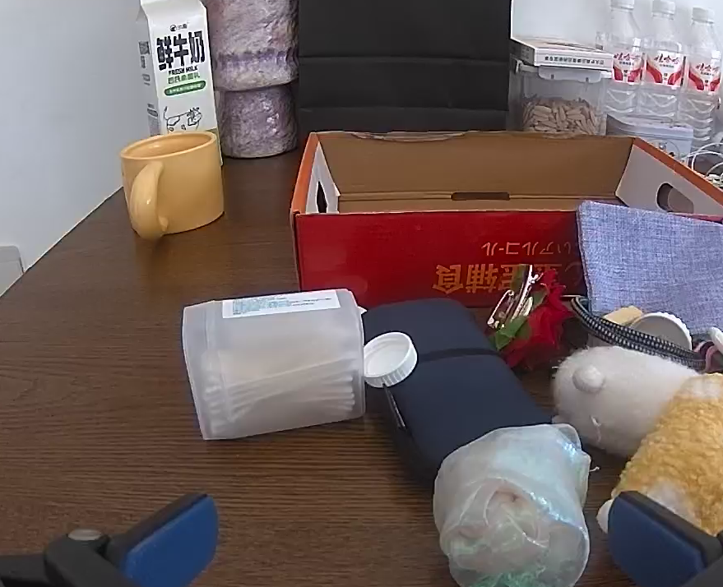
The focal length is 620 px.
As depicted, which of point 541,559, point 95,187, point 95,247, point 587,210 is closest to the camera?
point 541,559

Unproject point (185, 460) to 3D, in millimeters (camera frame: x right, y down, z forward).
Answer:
(-90, 82, 292)

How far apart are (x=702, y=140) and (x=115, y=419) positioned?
2.695ft

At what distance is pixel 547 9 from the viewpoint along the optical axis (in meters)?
0.756

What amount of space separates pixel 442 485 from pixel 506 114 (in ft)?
1.989

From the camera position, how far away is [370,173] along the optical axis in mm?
595

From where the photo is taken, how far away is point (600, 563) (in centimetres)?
22.3

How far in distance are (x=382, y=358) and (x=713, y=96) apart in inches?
28.30

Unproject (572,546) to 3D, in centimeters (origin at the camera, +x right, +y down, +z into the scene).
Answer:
(7.1, 8.6, 18.8)

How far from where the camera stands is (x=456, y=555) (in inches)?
7.82

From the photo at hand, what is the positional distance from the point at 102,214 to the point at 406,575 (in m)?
0.539

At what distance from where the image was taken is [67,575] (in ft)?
0.249

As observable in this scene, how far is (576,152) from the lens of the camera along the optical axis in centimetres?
58.5

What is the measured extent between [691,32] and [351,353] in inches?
29.47

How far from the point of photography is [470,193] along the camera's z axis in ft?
1.988

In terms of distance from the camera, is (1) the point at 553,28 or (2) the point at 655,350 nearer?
(2) the point at 655,350

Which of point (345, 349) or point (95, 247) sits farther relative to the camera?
point (95, 247)

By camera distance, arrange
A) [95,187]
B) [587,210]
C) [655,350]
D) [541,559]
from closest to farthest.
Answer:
[541,559] → [655,350] → [587,210] → [95,187]

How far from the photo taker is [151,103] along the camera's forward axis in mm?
702

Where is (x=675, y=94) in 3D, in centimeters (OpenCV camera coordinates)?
(42.7, -28.5, 74.1)

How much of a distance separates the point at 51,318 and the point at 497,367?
0.331 metres

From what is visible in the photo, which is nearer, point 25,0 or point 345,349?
point 345,349

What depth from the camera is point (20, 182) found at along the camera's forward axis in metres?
0.937
